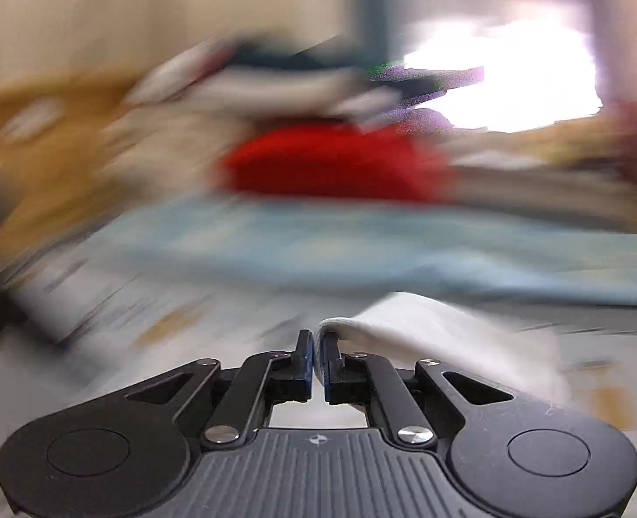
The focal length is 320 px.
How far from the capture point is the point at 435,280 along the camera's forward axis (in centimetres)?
54.5

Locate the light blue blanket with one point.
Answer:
(366,248)

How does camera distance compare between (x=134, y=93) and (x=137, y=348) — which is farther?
(x=134, y=93)

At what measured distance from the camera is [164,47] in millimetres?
1183

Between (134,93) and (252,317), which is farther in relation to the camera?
(134,93)

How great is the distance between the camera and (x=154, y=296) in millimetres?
608

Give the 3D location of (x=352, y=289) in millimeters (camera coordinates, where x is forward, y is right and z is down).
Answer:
(581, 61, 54)

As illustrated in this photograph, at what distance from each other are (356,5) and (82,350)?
1.851m

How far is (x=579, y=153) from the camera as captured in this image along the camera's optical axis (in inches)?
37.57

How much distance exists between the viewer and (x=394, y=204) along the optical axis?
72.8cm

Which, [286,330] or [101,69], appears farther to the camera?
[101,69]

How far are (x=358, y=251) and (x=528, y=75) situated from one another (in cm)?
176.7

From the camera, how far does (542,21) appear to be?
1.215 m

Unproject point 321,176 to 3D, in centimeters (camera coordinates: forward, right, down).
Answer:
(73.8, 0.7, -18.7)

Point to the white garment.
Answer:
[432,336]

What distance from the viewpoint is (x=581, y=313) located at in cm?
42.5

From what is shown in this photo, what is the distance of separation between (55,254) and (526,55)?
8.267ft

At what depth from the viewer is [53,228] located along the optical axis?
3.077ft

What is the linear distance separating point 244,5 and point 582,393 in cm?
166.8
